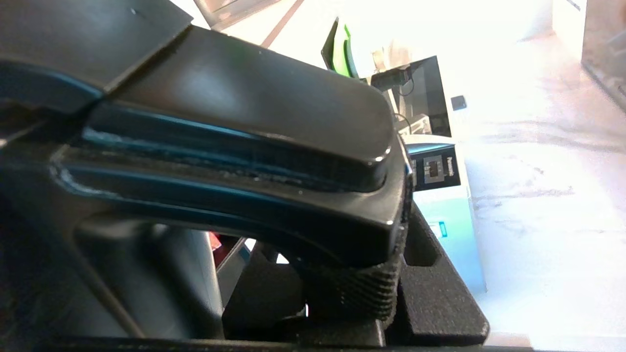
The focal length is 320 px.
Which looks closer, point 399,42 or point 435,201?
point 435,201

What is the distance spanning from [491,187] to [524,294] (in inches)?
11.72

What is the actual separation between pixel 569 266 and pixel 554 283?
0.049 metres

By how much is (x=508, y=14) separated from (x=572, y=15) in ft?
0.732

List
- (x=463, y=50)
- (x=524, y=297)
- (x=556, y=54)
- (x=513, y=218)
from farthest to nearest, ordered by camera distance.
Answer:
(x=463, y=50) → (x=556, y=54) → (x=513, y=218) → (x=524, y=297)

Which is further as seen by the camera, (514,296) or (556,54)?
(556,54)

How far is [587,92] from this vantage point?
36.15 inches

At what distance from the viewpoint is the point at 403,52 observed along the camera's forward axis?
137.8 cm

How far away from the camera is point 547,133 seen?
89.0cm

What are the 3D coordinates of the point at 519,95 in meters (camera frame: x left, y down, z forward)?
(-0.685, -0.278, 1.040)

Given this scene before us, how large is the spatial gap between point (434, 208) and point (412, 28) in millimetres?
1048

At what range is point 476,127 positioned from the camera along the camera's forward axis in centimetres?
103.5

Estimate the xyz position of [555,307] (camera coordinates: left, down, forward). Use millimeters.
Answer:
(-485, 259, 626)

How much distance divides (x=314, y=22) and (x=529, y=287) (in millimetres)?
783

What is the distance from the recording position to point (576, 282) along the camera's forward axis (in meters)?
0.634

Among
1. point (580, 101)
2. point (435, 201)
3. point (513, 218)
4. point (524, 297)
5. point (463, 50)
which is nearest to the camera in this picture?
point (435, 201)

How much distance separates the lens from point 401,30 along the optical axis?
132.1 centimetres

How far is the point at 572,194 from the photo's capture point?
2.441ft

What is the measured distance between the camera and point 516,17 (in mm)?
1186

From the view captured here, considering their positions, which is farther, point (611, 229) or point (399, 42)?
point (399, 42)

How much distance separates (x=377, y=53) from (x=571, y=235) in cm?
96.4

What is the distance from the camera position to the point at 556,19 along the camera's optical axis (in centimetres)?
110.9

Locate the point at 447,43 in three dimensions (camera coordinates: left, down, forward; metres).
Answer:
(-0.560, -0.568, 1.314)
